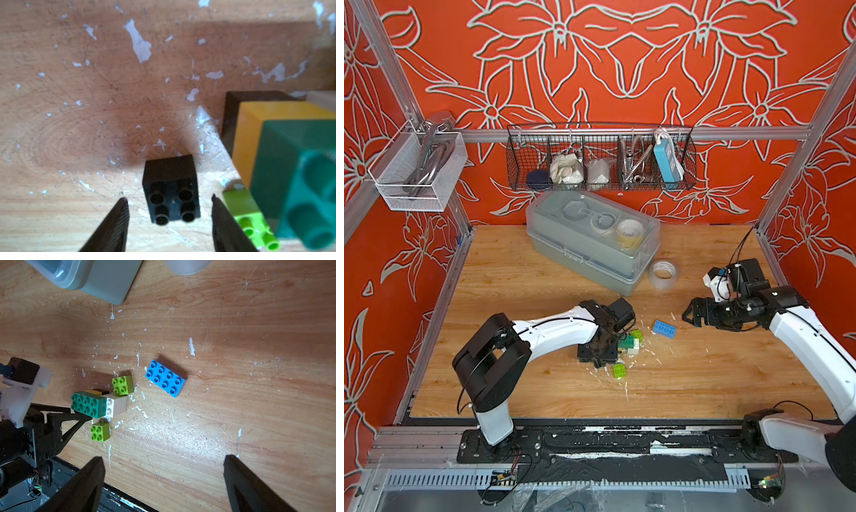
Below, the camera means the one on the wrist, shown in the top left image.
Per the wrist feed, pointing the jaws at the yellow-and-black leg located at (256, 128) needs a move up.
To point right at the black brick located at (171, 188), I need to shift 0.2 cm to the right and 1.1 cm up.
The side of the gripper that the yellow-and-black leg located at (256, 128) is on is the right.
